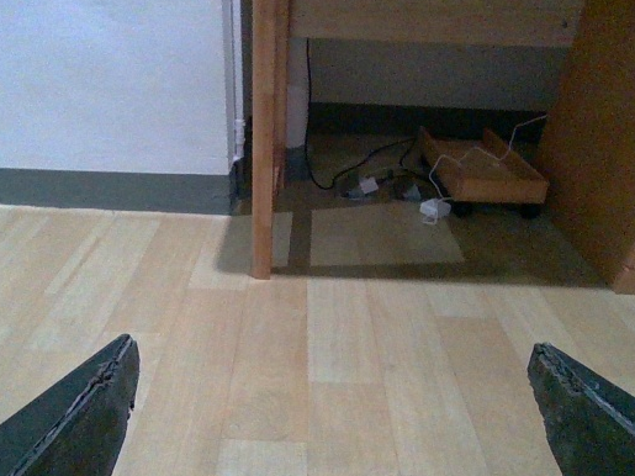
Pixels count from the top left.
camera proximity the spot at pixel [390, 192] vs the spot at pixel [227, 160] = the spot at pixel [227, 160]
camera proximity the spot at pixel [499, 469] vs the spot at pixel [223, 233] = the spot at pixel [499, 469]
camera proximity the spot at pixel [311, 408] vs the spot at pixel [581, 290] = the spot at pixel [311, 408]
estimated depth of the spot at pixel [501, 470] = 66 cm
